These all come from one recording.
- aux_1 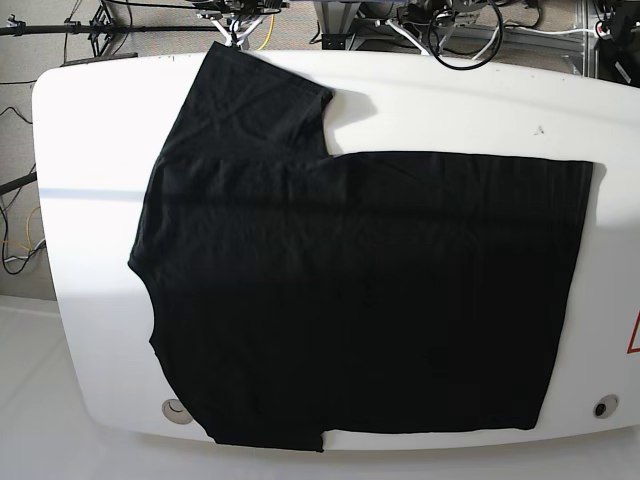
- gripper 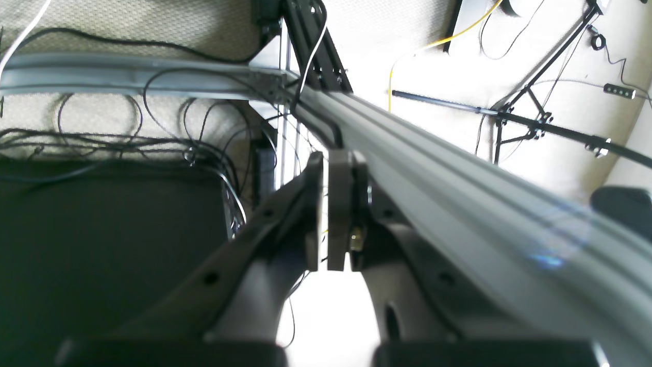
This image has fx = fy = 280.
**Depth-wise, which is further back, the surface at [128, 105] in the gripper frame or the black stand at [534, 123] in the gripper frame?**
The black stand at [534, 123] in the gripper frame.

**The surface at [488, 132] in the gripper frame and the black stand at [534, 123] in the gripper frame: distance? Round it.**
About 8 inches.

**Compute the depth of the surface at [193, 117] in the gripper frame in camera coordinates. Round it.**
About 23 inches.

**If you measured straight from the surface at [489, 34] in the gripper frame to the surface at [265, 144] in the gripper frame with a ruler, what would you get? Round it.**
About 30 inches.

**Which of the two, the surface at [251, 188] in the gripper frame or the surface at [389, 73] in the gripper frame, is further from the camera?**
The surface at [389, 73] in the gripper frame.

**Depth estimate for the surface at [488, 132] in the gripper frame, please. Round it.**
About 40 inches.

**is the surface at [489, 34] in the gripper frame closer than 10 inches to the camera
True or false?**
False.

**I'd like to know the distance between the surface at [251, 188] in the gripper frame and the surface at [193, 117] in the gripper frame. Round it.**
About 8 inches.

